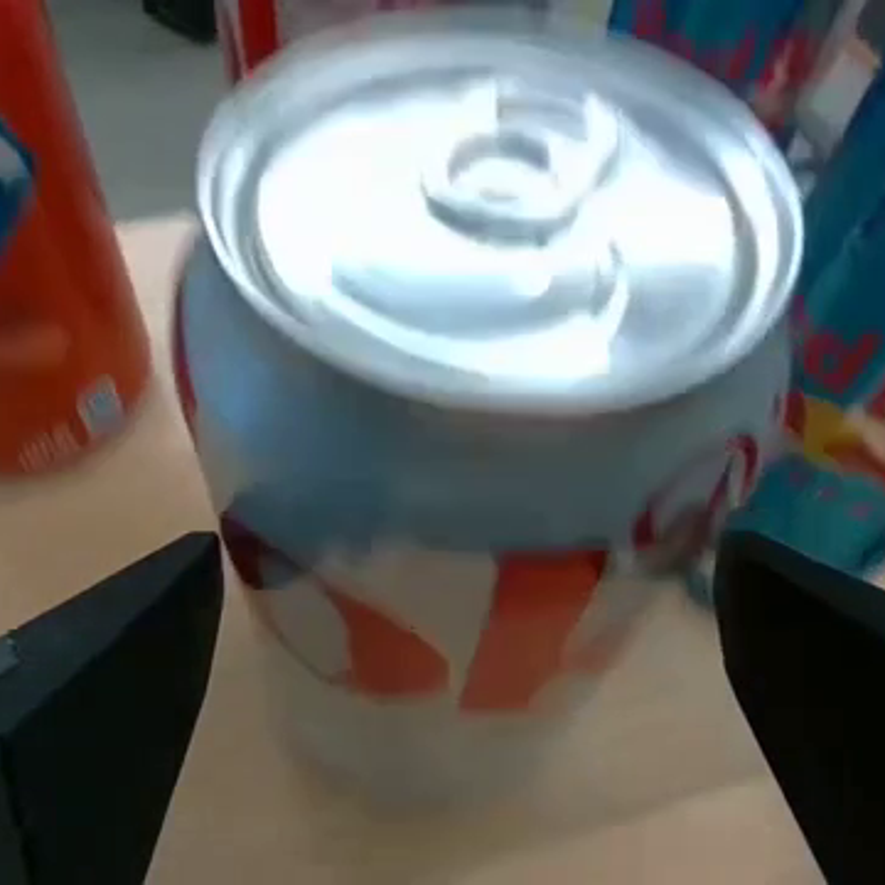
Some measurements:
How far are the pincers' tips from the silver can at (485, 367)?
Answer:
Around 4.8 centimetres.
